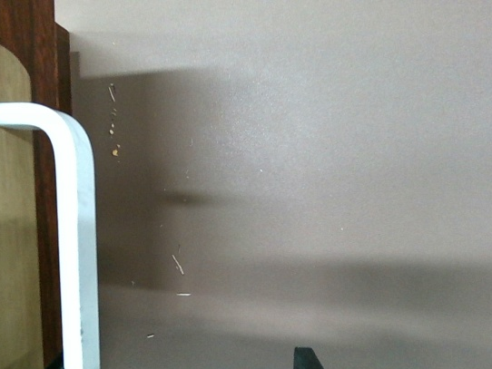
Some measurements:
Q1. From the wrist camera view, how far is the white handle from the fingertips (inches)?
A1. 4.2 inches

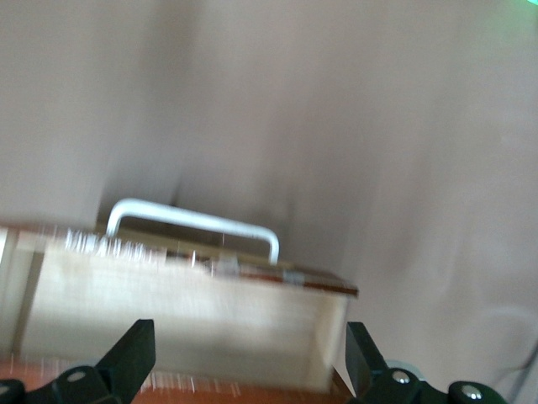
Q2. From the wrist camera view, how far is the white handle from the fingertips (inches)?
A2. 12.2 inches

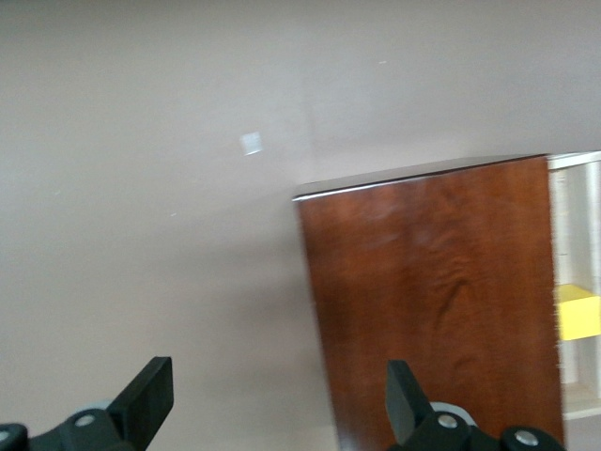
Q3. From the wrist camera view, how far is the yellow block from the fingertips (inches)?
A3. 16.9 inches

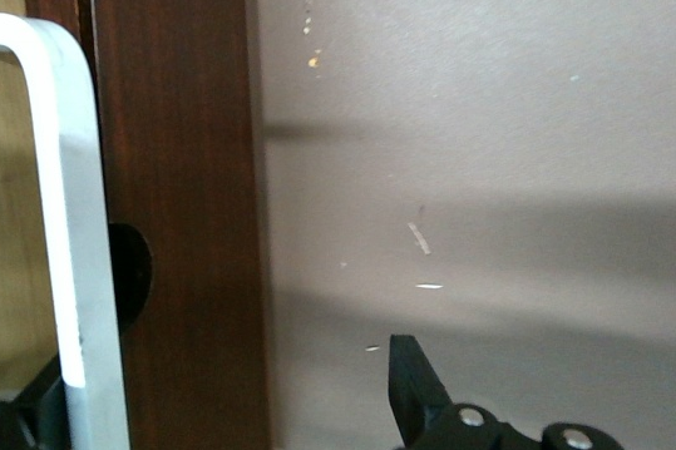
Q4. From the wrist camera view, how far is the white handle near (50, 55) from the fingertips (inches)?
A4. 4.3 inches

